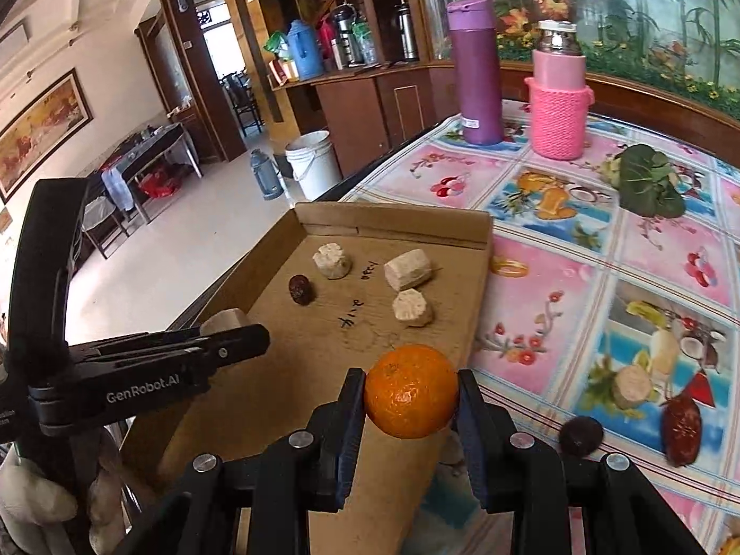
Ignore everything else; how wide is the orange at (x=413, y=385), in centimetres? Format: JSON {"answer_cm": 3.3}
which is nearer, the orange at (x=413, y=385) or the tray at (x=260, y=399)
Format: JSON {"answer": "orange"}
